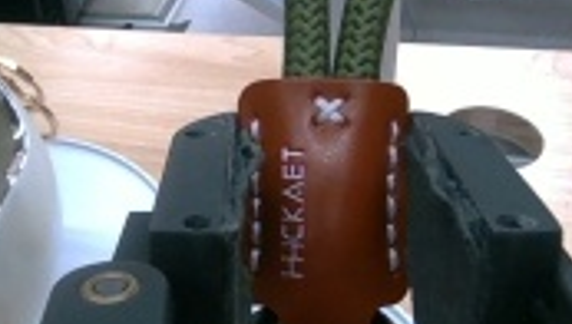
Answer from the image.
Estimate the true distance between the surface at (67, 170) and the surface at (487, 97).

about 8.4 in

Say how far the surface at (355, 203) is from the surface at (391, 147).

about 0.3 in

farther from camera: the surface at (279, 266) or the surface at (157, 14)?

the surface at (157, 14)

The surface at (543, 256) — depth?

about 2.8 in

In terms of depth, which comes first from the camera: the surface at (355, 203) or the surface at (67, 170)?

the surface at (355, 203)

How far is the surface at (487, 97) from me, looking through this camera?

about 14.7 in

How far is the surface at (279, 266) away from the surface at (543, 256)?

about 1.3 in

